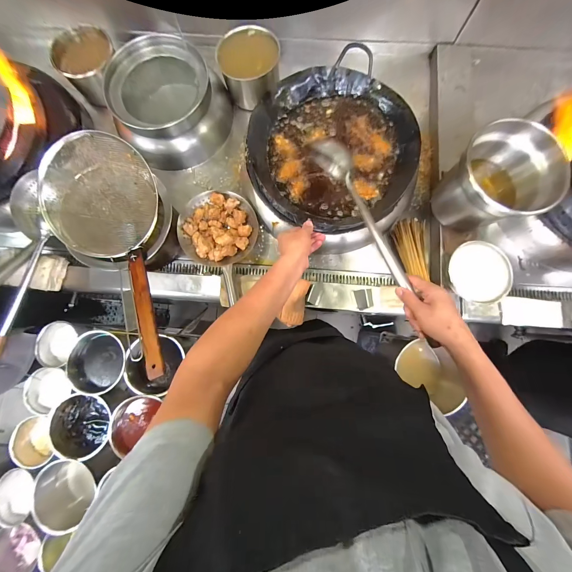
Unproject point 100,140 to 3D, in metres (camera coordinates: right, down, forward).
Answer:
(-0.439, -0.343, 0.593)

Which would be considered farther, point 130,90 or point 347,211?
point 130,90

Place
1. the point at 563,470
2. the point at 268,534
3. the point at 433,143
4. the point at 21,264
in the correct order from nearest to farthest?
1. the point at 268,534
2. the point at 563,470
3. the point at 21,264
4. the point at 433,143

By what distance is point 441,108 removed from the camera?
2.625 feet

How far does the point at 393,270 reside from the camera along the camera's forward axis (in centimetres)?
48.6

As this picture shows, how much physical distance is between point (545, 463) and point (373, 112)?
2.594ft

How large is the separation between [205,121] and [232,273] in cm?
52.0

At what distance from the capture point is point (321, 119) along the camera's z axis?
0.687 m

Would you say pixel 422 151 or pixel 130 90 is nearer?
pixel 130 90

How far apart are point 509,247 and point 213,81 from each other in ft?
3.490

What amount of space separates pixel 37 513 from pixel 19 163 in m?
0.914

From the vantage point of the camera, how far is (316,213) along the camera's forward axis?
645mm

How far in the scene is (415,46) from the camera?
85.8cm

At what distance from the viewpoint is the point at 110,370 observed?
65.6 centimetres

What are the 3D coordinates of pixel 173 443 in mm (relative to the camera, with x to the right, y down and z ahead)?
(-107, 149, 237)

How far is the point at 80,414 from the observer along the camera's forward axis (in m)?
0.671

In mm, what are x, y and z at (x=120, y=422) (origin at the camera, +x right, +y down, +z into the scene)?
(-413, 342, 628)

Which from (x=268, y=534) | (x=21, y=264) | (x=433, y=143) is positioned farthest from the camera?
(x=433, y=143)

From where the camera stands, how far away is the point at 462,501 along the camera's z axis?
181mm

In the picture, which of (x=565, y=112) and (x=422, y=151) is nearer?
(x=565, y=112)

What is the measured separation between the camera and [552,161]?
23.06 inches

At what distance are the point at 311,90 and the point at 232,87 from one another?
281 mm

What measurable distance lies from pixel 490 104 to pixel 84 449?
165.2cm
